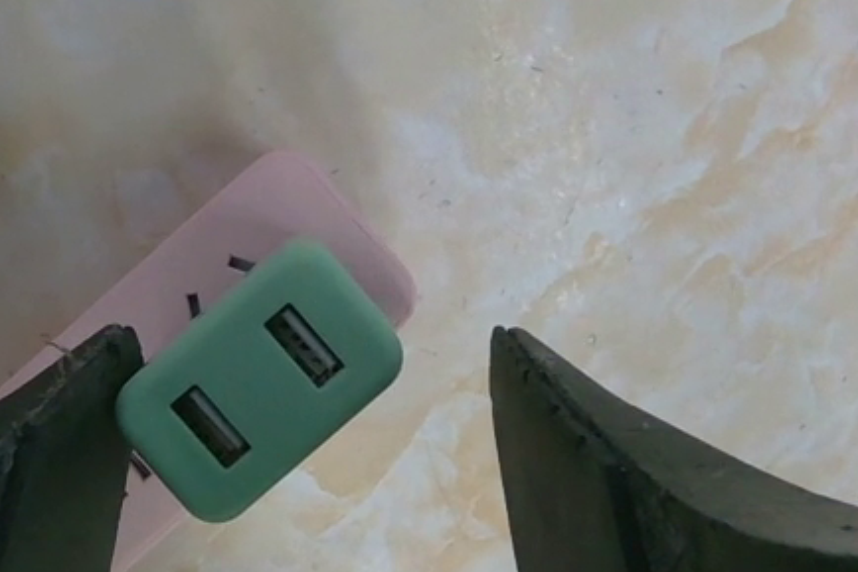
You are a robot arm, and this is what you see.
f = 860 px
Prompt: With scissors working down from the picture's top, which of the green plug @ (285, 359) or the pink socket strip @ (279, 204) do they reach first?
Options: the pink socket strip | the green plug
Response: the pink socket strip

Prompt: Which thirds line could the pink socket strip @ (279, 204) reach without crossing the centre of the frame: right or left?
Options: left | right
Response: left

